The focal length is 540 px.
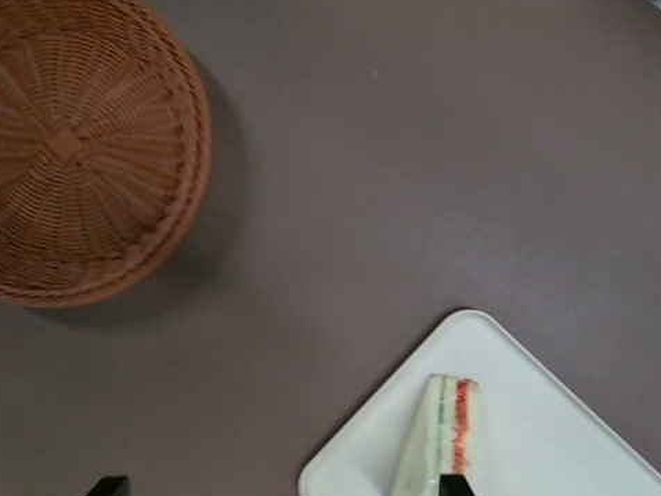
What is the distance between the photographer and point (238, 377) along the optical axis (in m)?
0.533

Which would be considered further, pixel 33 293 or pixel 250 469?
pixel 250 469

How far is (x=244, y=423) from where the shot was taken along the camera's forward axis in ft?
1.753

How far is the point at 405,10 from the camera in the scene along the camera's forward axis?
0.515m

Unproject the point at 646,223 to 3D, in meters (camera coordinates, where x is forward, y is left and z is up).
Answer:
(0.507, -0.309, 0.024)

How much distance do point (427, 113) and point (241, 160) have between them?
0.185m

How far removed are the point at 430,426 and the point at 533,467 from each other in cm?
11.9

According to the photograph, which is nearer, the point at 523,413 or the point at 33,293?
the point at 33,293

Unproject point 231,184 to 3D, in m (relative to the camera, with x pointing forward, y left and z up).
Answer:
(0.527, 0.095, 0.061)

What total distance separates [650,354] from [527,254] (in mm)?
159

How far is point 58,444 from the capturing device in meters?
0.545

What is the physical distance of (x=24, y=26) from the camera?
1.680ft

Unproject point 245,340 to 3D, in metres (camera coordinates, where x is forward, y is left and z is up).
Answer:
(0.532, 0.083, -0.092)

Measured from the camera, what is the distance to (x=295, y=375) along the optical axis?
53.0 cm

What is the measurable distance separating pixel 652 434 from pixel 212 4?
603 millimetres

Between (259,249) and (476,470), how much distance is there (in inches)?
12.15

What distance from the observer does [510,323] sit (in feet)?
1.696

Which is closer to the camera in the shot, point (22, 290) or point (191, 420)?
point (22, 290)

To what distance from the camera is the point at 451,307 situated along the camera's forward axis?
1.706 feet

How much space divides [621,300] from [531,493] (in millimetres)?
213

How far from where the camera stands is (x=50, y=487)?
1.792ft
